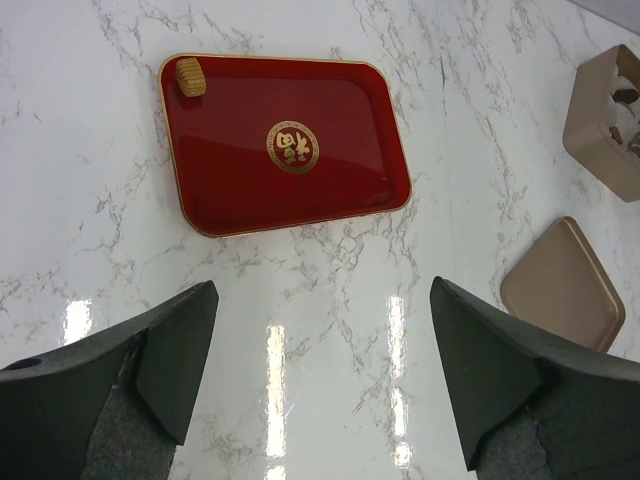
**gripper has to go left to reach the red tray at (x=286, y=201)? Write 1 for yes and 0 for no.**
1

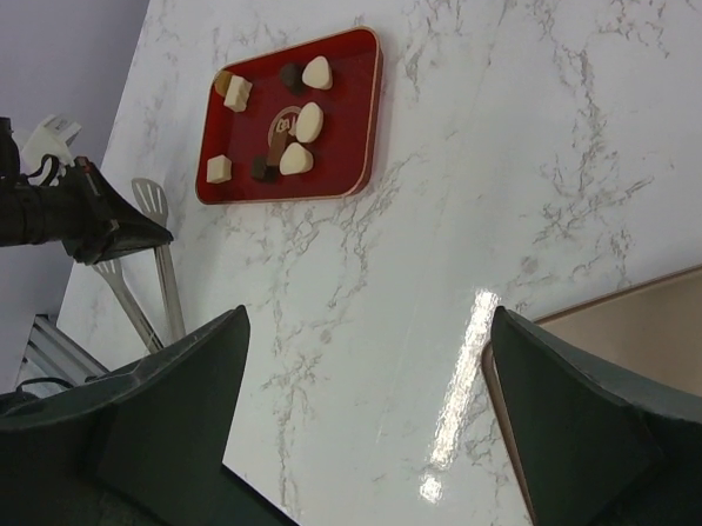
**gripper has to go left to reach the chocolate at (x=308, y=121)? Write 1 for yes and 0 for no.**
1

